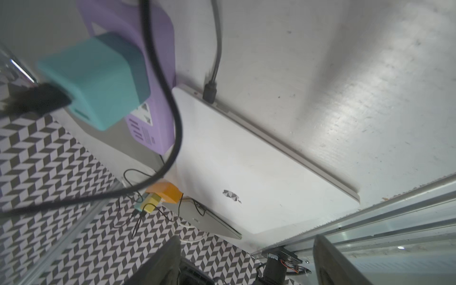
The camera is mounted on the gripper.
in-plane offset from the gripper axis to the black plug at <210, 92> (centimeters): left 2, then up 6
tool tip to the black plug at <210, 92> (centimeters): 10
